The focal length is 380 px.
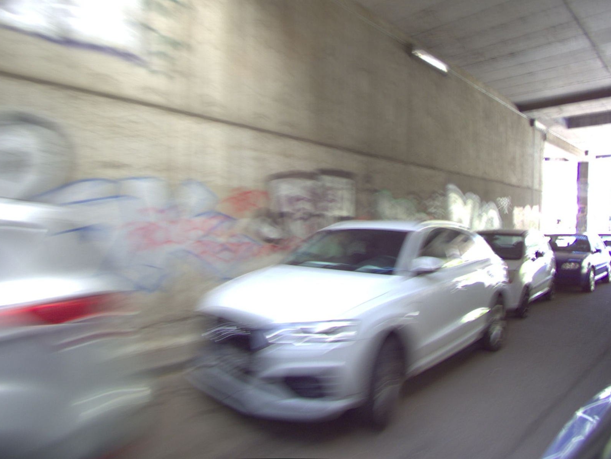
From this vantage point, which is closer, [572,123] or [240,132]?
[240,132]

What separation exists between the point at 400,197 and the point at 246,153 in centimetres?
384

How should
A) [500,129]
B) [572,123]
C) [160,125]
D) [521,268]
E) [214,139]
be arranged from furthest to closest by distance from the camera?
[572,123], [500,129], [521,268], [214,139], [160,125]

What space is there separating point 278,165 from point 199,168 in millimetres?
1279

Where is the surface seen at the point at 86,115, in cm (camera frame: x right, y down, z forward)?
(-222, -111, 371)

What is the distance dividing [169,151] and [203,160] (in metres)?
0.45

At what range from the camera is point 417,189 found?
8228 millimetres

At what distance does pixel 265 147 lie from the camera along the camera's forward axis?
17.5 ft

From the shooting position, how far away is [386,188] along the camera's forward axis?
7.40m

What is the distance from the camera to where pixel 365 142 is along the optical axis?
22.7 feet

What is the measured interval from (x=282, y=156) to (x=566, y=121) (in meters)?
13.4

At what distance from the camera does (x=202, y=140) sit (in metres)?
4.61

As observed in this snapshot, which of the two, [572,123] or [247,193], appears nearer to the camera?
[247,193]

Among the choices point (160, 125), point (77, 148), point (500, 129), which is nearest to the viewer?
point (77, 148)

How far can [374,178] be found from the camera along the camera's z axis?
717 cm

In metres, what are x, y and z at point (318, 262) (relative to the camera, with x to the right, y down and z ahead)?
(0.12, 0.32, 3.83)

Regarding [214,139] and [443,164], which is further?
[443,164]

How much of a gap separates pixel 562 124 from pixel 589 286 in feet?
24.7

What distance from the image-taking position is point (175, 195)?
4394 mm

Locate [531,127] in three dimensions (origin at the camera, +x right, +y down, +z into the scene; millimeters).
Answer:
(7619, -3314, 13263)

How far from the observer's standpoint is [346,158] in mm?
6573

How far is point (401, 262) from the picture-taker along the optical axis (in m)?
3.50

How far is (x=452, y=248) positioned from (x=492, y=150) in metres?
8.15
